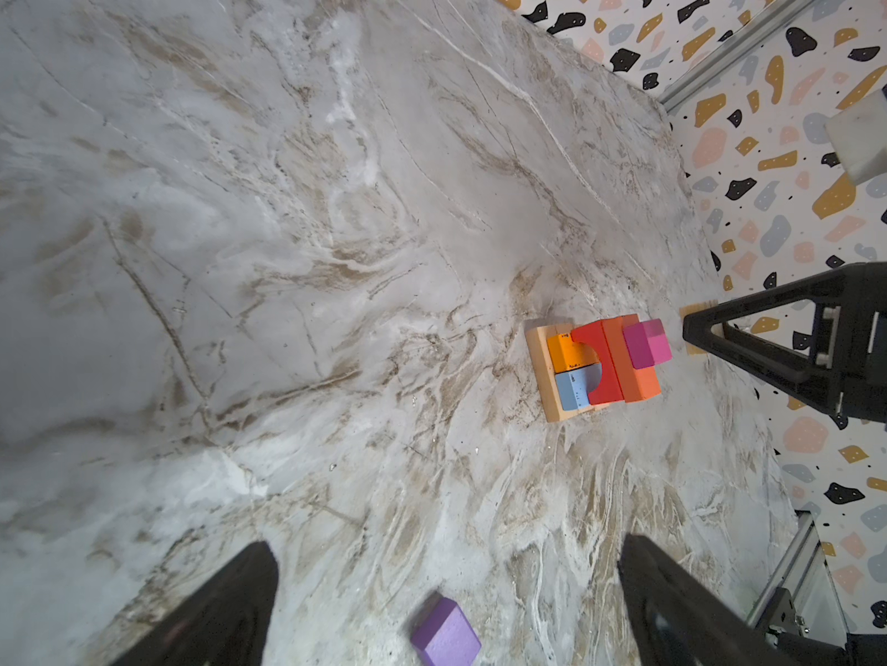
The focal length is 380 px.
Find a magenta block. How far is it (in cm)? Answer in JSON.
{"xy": [647, 341], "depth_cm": 26.5}
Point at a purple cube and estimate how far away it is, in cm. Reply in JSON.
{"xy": [447, 644], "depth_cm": 21.0}
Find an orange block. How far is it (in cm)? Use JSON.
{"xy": [569, 354], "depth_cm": 30.8}
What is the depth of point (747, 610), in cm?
44.7
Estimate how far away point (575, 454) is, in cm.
32.9
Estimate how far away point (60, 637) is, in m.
0.141
